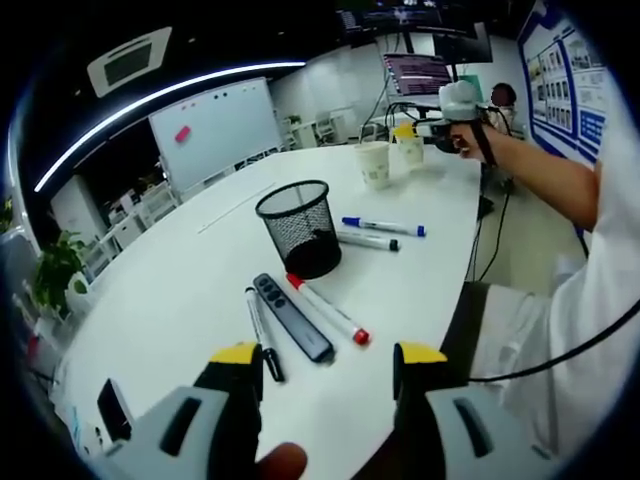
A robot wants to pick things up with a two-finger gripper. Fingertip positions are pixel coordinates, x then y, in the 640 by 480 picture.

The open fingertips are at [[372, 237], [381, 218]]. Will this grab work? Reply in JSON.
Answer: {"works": true}

